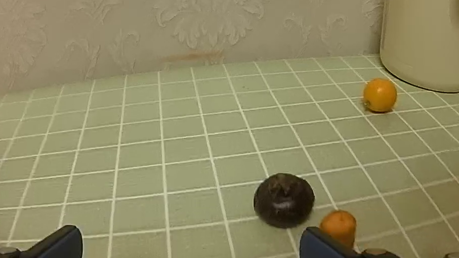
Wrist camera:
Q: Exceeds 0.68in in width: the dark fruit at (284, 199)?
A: Yes.
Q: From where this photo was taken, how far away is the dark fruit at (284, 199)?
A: Approx. 224mm.
